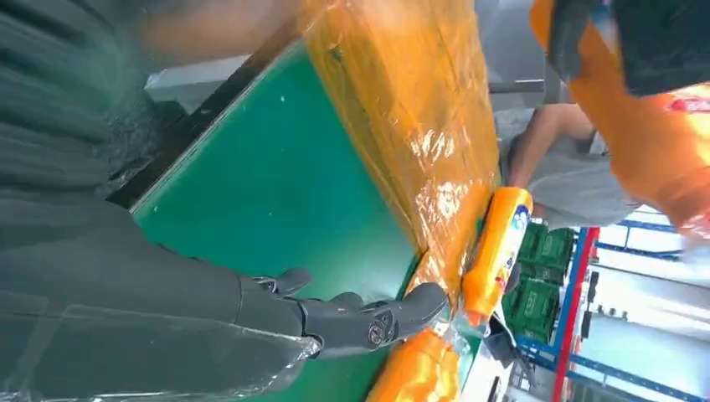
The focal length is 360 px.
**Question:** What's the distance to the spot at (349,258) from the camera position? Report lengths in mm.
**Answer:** approximately 372 millimeters

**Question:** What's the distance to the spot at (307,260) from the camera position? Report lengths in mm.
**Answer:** approximately 320 millimeters

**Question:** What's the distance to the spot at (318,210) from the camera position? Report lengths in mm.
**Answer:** approximately 321 millimeters

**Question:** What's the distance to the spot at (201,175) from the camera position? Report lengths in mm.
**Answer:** approximately 227 millimeters

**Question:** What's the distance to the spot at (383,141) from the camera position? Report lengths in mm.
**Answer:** approximately 381 millimeters

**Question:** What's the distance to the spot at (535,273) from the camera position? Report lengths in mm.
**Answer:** approximately 2642 millimeters

